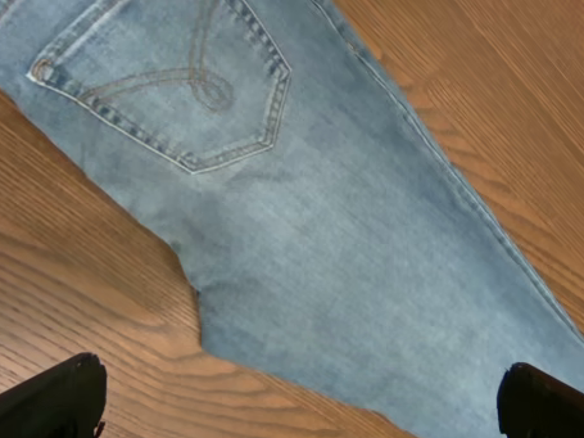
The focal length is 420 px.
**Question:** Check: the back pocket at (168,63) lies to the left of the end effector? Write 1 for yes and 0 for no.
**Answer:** 1

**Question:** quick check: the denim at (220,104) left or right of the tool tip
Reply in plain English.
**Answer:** From the hand's current position, the denim at (220,104) is to the left.

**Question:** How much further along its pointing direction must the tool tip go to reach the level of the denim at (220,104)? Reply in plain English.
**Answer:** The axial distance from the jaws to the denim at (220,104) is 25.3 cm.

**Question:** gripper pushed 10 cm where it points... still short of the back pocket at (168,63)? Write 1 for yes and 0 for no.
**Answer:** 1

